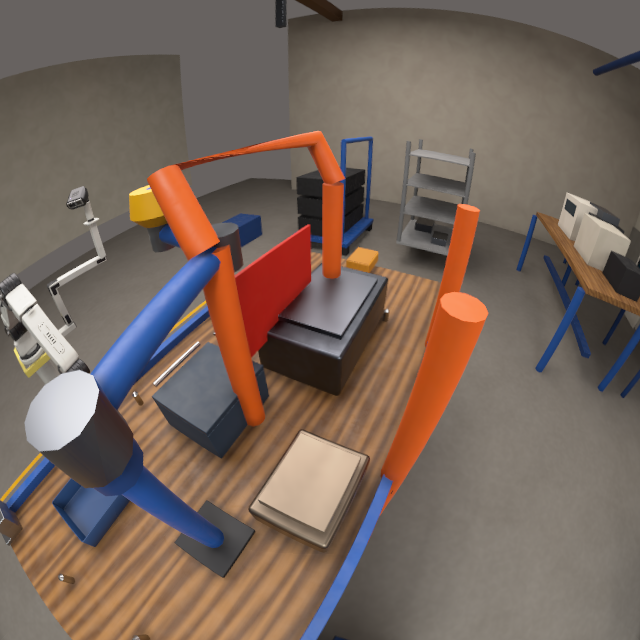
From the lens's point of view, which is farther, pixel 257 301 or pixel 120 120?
pixel 120 120

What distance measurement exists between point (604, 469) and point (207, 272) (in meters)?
2.622

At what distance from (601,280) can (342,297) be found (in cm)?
221.8

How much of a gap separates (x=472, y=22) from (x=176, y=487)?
6.652 meters

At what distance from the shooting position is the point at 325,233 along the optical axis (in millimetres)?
1003

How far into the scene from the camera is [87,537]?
1.457ft

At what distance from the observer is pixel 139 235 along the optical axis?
4546 mm

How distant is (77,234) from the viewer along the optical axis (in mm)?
5003

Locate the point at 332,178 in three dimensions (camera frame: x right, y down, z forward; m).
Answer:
(0.041, -0.459, 0.892)

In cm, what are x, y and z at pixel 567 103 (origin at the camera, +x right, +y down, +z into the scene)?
(424.1, -371.0, 284.3)

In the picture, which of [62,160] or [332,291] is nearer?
[332,291]

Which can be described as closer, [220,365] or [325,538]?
[325,538]

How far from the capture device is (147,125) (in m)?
5.560

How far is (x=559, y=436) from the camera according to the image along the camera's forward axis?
5.040ft

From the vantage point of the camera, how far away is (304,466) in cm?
61.9

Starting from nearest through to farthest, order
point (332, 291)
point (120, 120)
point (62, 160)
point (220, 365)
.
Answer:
1. point (220, 365)
2. point (332, 291)
3. point (62, 160)
4. point (120, 120)

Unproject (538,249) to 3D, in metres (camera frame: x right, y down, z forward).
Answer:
(3.830, -1.236, 4.147)

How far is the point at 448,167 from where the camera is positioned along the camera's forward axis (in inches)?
184.61

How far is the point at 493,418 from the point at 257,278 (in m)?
1.847

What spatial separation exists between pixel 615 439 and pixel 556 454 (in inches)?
29.08

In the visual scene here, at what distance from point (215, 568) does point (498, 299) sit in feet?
10.998

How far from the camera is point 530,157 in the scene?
3808 mm

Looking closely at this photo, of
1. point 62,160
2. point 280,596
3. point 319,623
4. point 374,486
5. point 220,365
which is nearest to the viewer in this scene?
point 319,623
